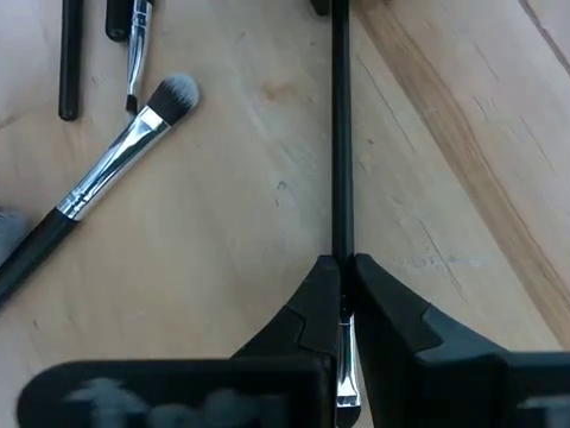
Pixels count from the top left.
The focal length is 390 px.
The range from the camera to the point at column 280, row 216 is 9.1 centimetres.
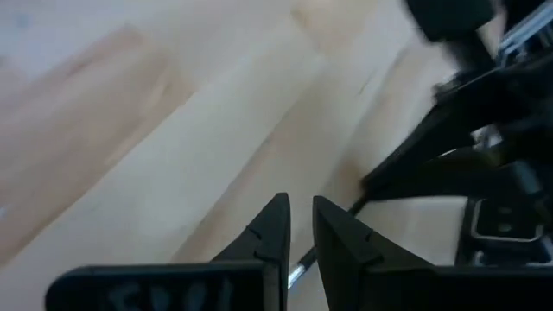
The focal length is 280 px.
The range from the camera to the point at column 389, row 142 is 21.1 centimetres.
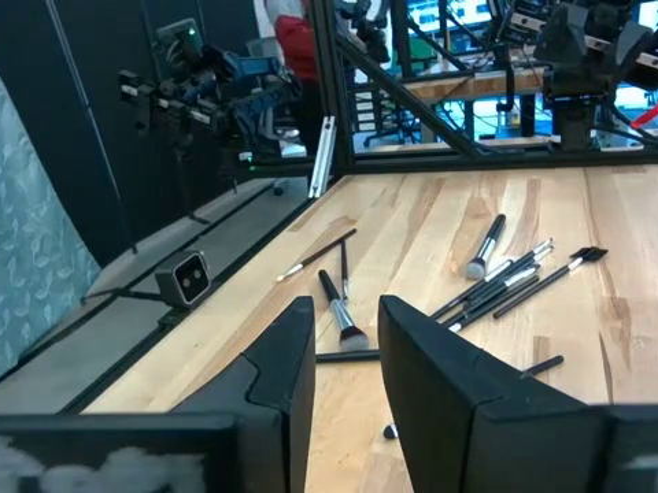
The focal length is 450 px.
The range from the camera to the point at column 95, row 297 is 219.3 centimetres.
